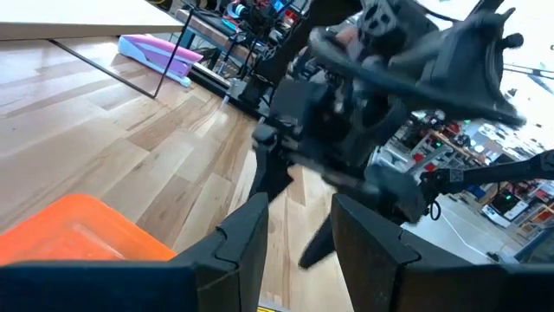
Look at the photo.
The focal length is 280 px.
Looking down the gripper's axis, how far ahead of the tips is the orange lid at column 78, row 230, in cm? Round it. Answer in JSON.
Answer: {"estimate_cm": 10}
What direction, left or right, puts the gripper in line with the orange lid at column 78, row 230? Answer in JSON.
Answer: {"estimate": "left"}
